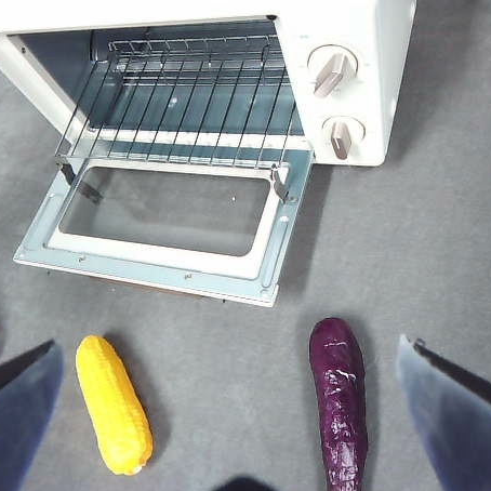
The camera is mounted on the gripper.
required lateral move for the eggplant:
Right
the knobs left/right of gripper:
Right
gripper advance needed to reach the eggplant:
0.184 meters
the knobs approach depth from the jaw tips:
0.258 meters
the eggplant vertical displacement from TCP boresight, wrist camera:
0.167 meters down
